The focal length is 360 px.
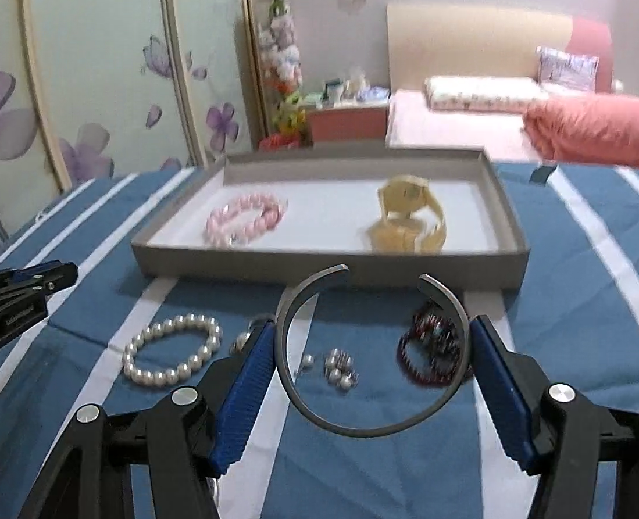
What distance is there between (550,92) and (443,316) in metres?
1.955

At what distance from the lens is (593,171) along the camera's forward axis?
1.185 feet

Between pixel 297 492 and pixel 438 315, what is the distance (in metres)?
0.139

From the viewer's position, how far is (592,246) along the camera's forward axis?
0.249m

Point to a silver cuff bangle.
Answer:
[372, 355]

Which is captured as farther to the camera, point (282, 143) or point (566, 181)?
point (282, 143)

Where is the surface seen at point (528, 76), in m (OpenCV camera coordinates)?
(1.227, -1.100, 1.685)

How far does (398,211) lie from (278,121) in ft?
6.562

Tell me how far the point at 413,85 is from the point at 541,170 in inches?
71.99

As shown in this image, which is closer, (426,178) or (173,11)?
(426,178)

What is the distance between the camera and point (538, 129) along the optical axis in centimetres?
116.6

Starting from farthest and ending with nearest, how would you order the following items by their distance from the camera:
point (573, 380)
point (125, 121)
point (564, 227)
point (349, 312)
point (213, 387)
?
1. point (125, 121)
2. point (564, 227)
3. point (349, 312)
4. point (573, 380)
5. point (213, 387)

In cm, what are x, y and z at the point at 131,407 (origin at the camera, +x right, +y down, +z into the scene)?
(-12.6, 9.7, 19.8)

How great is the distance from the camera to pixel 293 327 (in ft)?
0.790

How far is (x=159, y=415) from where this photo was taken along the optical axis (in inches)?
2.81

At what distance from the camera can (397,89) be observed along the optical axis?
77.43 inches

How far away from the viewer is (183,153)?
1.551 metres

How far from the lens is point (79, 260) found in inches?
14.15
